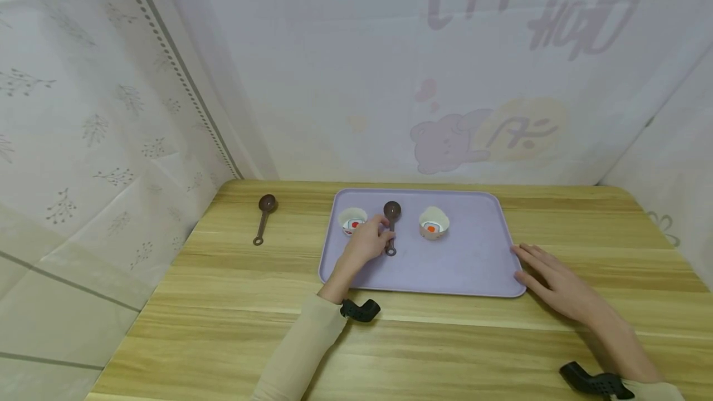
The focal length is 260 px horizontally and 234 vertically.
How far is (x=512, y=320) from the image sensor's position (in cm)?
43.6

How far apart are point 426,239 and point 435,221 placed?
46 millimetres

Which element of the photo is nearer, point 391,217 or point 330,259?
point 330,259

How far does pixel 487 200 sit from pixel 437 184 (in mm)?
119

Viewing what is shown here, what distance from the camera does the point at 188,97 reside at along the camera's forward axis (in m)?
0.486

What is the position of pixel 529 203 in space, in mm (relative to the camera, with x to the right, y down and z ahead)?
(380, 8, 597)

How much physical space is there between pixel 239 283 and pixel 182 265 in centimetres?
14.2

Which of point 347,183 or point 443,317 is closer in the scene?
point 443,317

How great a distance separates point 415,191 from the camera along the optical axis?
62.7 cm

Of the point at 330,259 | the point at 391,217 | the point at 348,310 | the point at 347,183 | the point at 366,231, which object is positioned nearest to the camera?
the point at 348,310

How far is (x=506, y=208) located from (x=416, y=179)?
21.5cm

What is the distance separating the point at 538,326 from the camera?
16.87 inches

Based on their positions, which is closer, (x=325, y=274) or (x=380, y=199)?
(x=325, y=274)

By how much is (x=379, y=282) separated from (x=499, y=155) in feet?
1.314

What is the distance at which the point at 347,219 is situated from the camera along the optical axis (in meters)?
0.561

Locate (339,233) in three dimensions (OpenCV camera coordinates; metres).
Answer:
(-0.053, 0.078, 0.556)

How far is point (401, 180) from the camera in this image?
619mm

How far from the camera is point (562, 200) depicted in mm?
595

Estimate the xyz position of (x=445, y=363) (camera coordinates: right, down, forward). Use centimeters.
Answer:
(12.4, 27.6, 39.6)

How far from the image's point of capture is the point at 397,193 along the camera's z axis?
62.2 cm

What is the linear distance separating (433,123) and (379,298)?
0.377m

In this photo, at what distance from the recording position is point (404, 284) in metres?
0.484

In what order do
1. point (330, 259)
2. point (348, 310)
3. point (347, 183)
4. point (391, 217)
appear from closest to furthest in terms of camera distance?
point (348, 310), point (330, 259), point (391, 217), point (347, 183)
